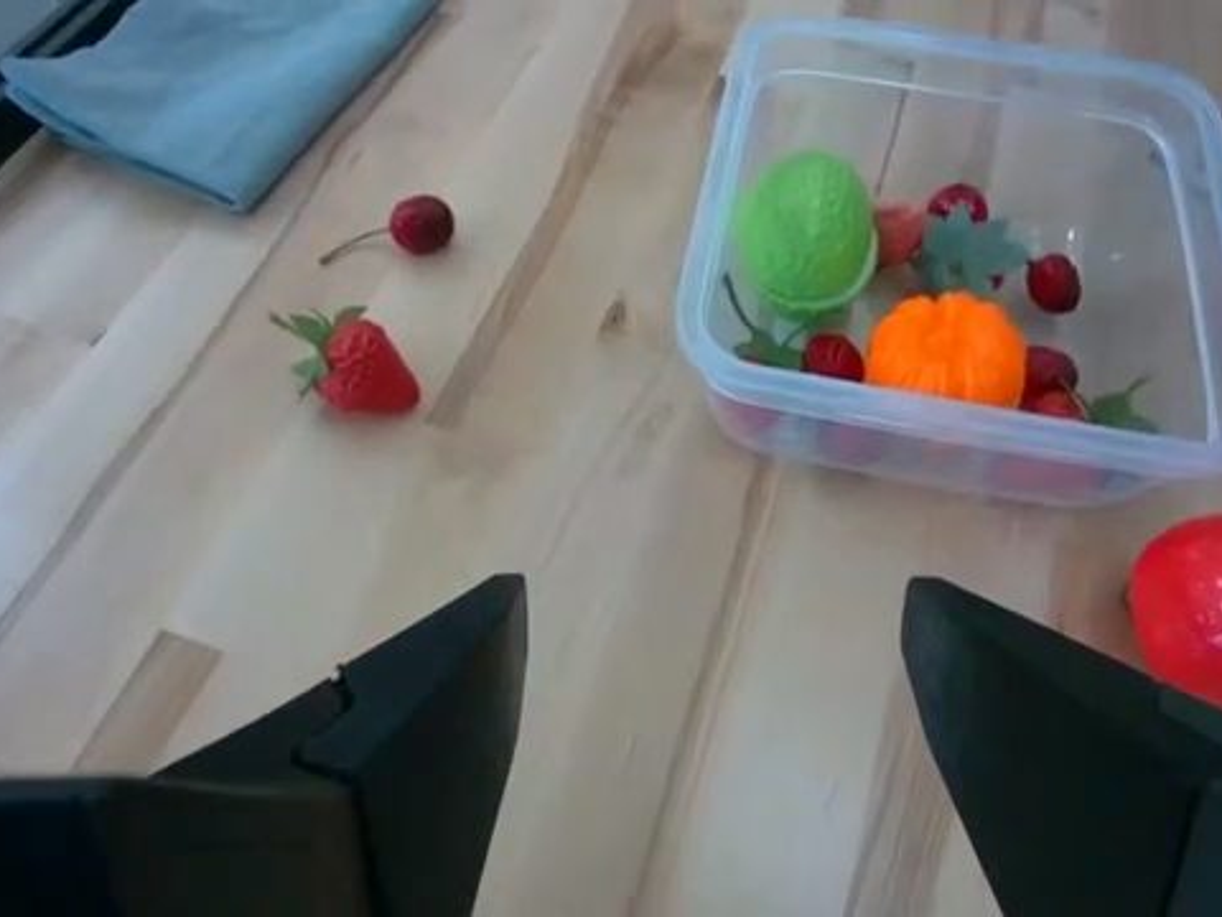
straight-line distance the strawberry @ x=352, y=365 to the green ball @ x=803, y=230 (cm): 15.9
depth order the cherry vs the strawberry - farther: cherry
the green ball width, estimated (cm): 5.5
